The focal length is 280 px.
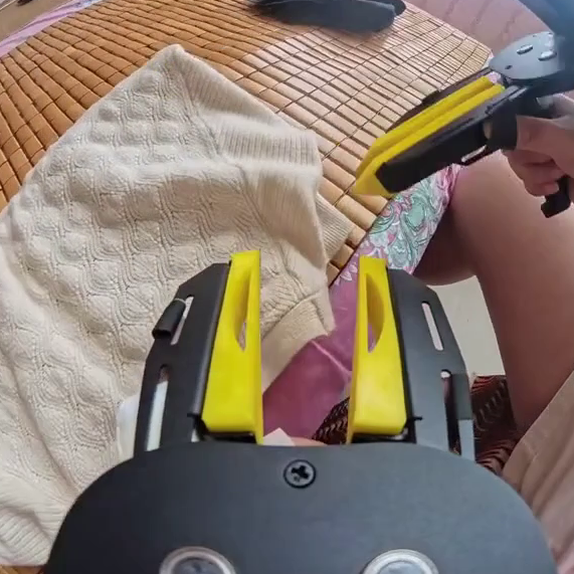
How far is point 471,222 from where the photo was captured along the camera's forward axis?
30.0cm

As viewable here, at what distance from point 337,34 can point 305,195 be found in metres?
0.42

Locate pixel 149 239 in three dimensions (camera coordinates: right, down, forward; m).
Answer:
(-0.107, -0.034, 0.204)

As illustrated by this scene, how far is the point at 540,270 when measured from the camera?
0.674 feet

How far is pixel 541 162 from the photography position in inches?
4.77

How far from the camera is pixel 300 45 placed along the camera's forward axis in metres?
0.34

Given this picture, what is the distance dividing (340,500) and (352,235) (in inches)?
8.83

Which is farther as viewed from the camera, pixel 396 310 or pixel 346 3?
pixel 346 3

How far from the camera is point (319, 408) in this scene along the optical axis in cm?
22.0

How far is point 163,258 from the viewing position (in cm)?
20.4

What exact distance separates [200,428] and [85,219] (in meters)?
0.21

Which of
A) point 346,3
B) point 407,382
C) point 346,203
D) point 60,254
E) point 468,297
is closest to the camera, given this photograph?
point 407,382

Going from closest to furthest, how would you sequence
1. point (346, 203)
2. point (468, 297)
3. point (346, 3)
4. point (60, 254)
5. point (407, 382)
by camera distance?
1. point (407, 382)
2. point (60, 254)
3. point (346, 203)
4. point (346, 3)
5. point (468, 297)

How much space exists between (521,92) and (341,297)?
0.636 ft

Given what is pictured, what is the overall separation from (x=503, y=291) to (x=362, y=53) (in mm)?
425

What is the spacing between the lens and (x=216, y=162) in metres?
0.21

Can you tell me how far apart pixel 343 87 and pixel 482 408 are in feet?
1.50

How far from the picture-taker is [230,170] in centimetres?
21.0

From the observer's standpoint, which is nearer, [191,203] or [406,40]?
[191,203]

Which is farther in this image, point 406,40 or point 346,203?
point 406,40

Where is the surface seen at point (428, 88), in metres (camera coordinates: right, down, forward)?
(0.225, -0.315, 0.344)

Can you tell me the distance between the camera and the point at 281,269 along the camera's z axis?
0.21 m

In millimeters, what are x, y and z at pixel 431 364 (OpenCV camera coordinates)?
(41, 23, 74)
